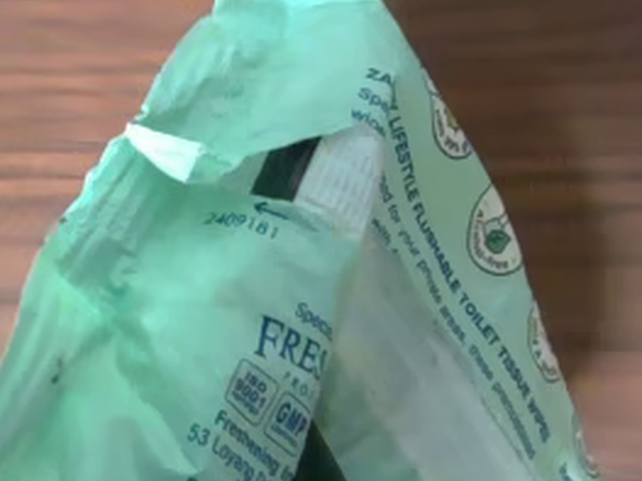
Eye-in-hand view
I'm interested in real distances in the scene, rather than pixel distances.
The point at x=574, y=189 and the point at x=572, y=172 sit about 0.4 cm from each other.
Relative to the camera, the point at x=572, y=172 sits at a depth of 17.3 cm.
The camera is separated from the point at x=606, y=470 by 17.7 cm.
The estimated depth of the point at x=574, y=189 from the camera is 17.4 cm.
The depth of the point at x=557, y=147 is 17.3 cm.
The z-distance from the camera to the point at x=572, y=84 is 17.2 cm.
